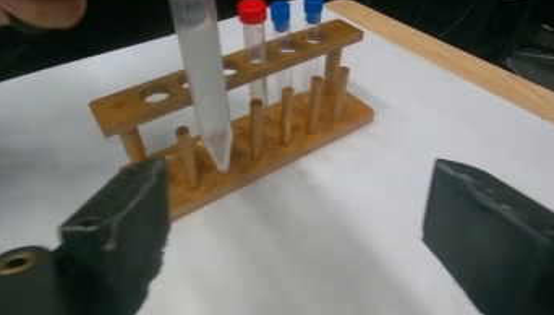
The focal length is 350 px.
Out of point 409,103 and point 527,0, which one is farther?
point 527,0

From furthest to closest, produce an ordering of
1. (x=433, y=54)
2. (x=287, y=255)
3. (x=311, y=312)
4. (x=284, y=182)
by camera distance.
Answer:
(x=433, y=54)
(x=284, y=182)
(x=287, y=255)
(x=311, y=312)

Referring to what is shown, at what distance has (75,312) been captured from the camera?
2.67 inches

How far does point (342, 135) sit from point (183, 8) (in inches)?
9.65

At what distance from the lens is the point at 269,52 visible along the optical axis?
297mm

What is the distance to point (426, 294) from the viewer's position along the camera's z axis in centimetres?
23.7

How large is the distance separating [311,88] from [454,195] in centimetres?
22.5

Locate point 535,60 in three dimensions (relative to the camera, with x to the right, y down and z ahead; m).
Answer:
(1.176, -0.440, 1.651)

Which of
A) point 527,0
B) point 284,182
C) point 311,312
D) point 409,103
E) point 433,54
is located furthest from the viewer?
point 527,0

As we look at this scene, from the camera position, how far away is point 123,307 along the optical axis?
0.070 meters

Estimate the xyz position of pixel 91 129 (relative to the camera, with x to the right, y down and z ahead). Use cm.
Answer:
(-19.2, -2.9, 35.5)

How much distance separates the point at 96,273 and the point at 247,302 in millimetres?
182

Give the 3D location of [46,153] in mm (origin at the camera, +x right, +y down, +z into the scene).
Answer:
(-223, -4, 329)

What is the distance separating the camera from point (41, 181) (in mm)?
304

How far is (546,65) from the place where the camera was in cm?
162.1

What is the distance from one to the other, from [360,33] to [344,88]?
0.181ft

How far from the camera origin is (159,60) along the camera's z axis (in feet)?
1.483

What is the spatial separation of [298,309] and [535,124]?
1.026ft

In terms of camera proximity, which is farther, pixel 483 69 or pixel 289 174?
pixel 483 69

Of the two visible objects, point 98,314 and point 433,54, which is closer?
point 98,314

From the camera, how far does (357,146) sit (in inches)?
13.37

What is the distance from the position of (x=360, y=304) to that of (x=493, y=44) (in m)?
1.635

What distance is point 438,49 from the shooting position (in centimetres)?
51.8
